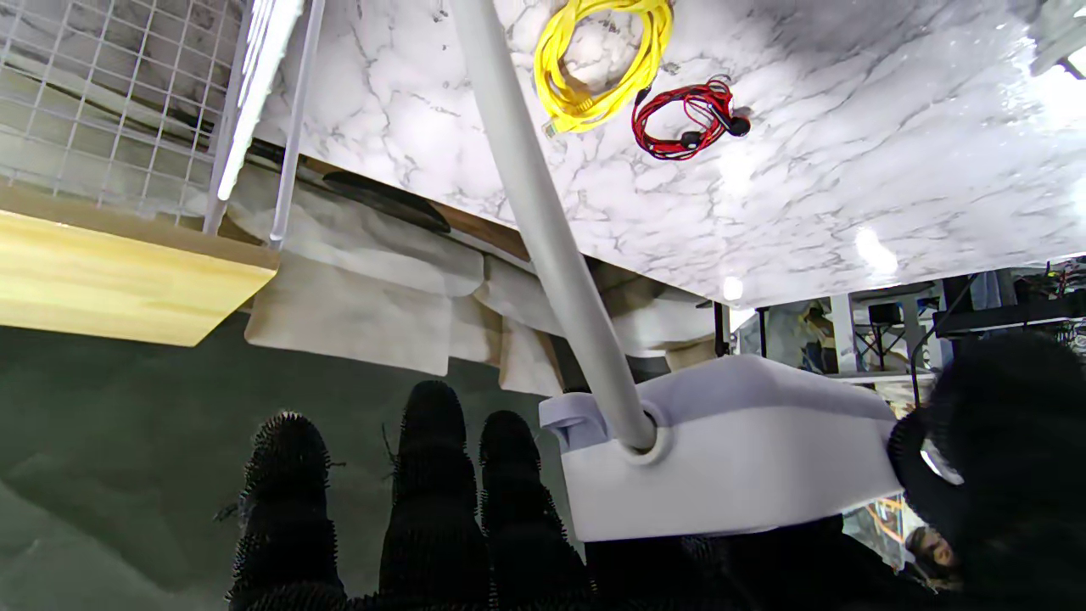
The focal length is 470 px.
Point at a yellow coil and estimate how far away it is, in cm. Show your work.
Location: (579, 109)
Endpoints: (534, 66), (658, 66)
Size in pixels = 658 − 534 = 124 px
Physical size ≈ 7.5 cm
Distance from the camera = focal length × physical size / size in pixels = 470 × 7.5 / 124 = 28.4 cm
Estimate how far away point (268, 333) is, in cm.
62.9
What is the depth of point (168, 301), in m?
0.209
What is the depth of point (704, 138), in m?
0.362
